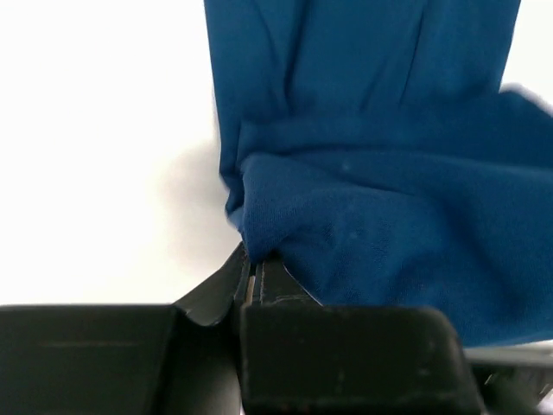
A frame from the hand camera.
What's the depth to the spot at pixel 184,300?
84mm
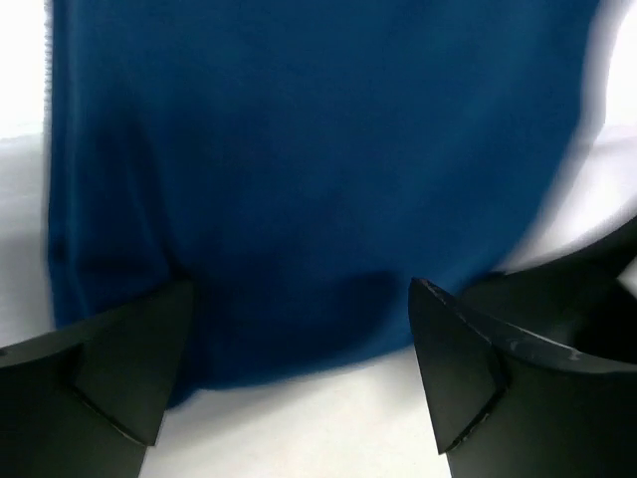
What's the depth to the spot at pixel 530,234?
248mm
